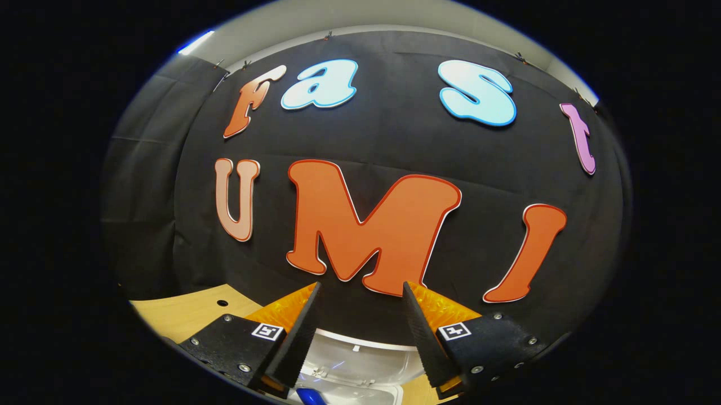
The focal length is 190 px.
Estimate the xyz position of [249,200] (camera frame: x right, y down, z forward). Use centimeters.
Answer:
(-31.7, -2.6, 44.0)

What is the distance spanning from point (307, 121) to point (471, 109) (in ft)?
1.160

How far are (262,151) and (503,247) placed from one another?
2.033 feet

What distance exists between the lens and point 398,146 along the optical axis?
30.4 cm

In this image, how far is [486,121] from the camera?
24.5 cm

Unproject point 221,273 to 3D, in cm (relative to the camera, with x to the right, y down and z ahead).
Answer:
(-68.3, 36.0, 61.5)

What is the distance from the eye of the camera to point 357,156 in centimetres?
32.9

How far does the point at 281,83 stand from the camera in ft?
1.192

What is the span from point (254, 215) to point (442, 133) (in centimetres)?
51.3

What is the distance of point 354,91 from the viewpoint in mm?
312

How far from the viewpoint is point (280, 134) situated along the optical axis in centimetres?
37.8

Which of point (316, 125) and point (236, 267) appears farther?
point (236, 267)

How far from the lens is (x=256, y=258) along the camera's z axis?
1.589ft

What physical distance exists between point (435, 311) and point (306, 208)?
0.342 meters

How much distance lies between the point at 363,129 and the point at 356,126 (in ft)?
0.052

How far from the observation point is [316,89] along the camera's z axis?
1.106 feet

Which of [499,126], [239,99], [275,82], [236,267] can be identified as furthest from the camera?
[236,267]

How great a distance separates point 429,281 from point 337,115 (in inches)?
17.37

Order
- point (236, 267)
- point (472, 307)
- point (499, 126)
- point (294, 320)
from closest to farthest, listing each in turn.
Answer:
1. point (294, 320)
2. point (499, 126)
3. point (472, 307)
4. point (236, 267)

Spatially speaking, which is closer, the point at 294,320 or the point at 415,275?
the point at 294,320

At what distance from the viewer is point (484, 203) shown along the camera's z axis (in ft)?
0.895

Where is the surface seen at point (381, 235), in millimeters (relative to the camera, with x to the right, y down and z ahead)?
(38, 59, 337)

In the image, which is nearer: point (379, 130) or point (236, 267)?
point (379, 130)
